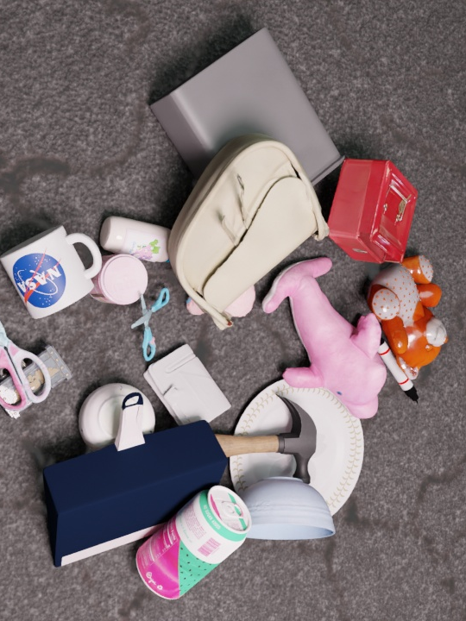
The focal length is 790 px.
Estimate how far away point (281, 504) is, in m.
1.102
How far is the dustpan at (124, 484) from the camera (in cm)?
104.9
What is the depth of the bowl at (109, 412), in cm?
107.7
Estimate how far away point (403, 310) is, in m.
1.208
